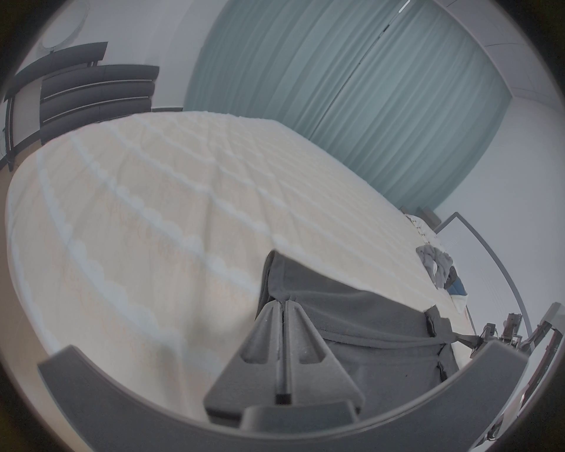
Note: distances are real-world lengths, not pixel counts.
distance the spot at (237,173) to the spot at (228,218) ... 115 mm
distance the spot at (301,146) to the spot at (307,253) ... 719 mm
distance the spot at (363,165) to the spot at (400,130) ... 513 mm
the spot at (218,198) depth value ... 193 mm
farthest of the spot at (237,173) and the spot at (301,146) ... the spot at (301,146)
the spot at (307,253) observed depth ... 210 mm
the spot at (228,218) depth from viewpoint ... 180 mm
